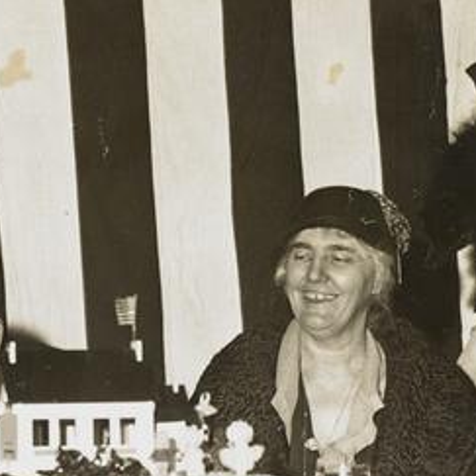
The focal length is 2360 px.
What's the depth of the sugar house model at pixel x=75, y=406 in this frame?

It's 170.9 inches away.

